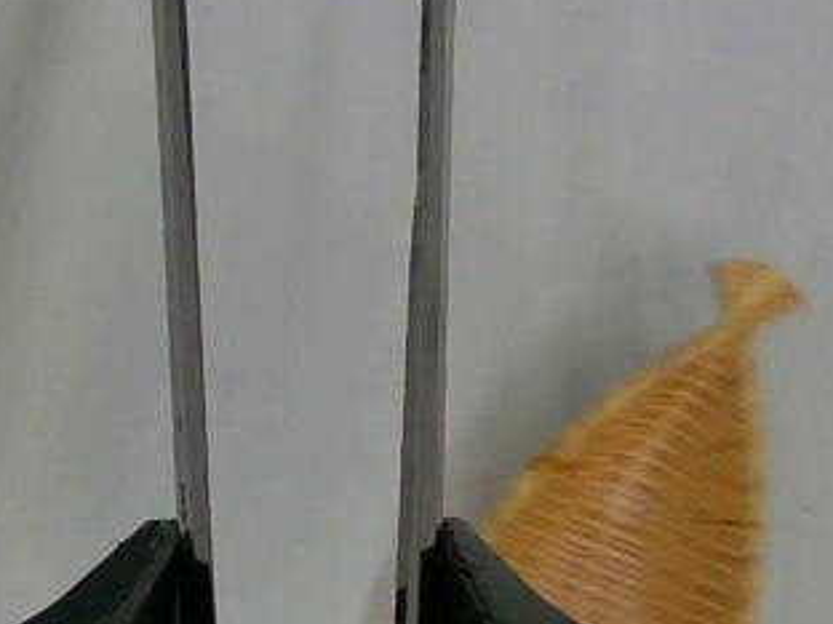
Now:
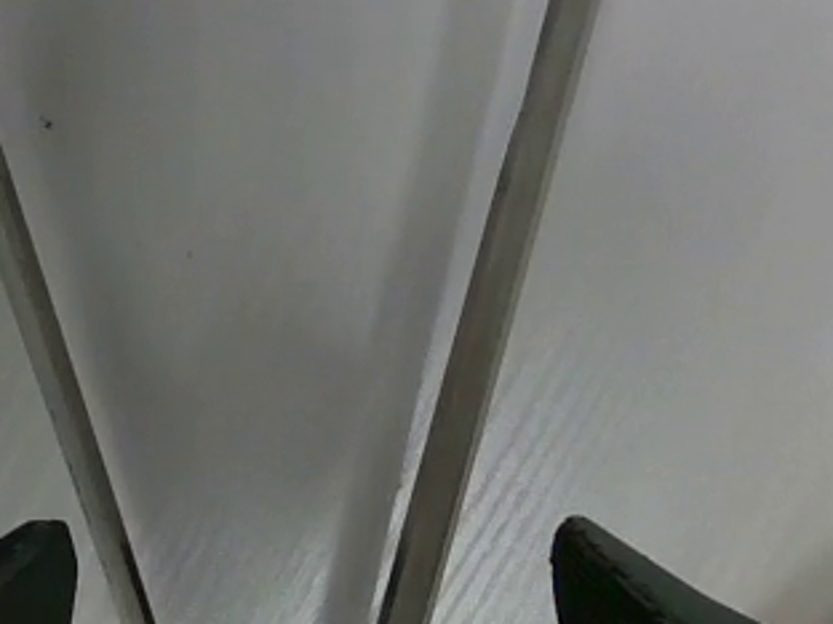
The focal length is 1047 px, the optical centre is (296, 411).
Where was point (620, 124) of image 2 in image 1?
[257, 255]
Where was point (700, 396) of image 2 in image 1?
[342, 383]
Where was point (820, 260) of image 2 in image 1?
[389, 300]
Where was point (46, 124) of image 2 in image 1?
out of view
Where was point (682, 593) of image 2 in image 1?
on the gripper
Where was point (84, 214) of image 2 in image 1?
out of view
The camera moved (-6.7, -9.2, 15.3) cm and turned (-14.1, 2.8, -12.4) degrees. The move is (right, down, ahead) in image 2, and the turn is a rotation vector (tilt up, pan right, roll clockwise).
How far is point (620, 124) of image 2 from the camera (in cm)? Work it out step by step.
Match in image 1: (257, 255)
Lens distortion: small
Without the rotation = (257, 255) rotated by (14.1, -2.8, 12.4) degrees = (267, -34)
Disparity in x = 267 − 620 = -353 px
Pixels from centre = 267 − 296 = -29 px
Depth = (focal length × move right − pixels from centre × move ahead) / disparity = (1047 × (-6.7) − (-29) × 15.3) / (-353) = (-7014.9 − (-443.7)) / (-353) = -6571.2 / (-353) = 18.6 cm
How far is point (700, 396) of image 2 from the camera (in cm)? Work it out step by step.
Match in image 1: (342, 383)
Lens distortion: small
Without the rotation = (342, 383) rotated by (14.1, -2.8, 12.4) degrees = (325, 126)
Disparity in x = 325 − 700 = -375 px
Pixels from centre = 325 − 296 = 29 px
Depth = (focal length × move right − pixels from centre × move ahead) / disparity = (1047 × (-6.7) − 29 × 15.3) / (-375) = (-7014.9 − 443.7) / (-375) = -7458.6 / (-375) = 19.9 cm
